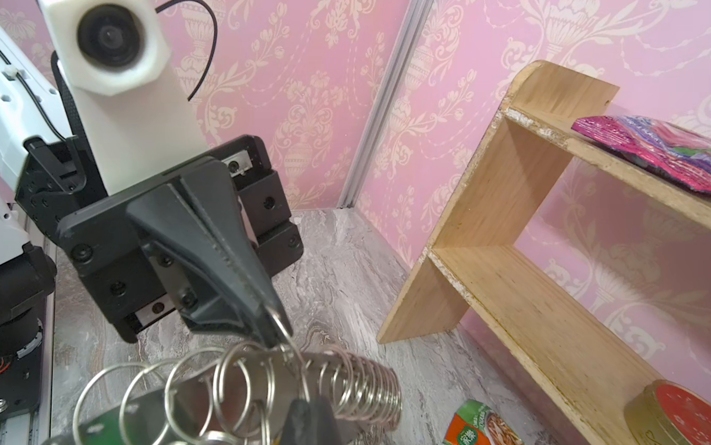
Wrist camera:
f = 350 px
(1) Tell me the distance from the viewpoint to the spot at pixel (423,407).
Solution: Roughly 599 millimetres.
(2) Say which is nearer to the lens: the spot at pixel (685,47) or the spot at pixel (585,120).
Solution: The spot at pixel (585,120).
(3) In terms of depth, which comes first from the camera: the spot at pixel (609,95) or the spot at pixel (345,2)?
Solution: The spot at pixel (609,95).
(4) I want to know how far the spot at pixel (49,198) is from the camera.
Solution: Roughly 223 millimetres.
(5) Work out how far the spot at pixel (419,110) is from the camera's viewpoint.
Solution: Roughly 888 millimetres.
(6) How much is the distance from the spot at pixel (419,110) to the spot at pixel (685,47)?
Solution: Roughly 454 millimetres.
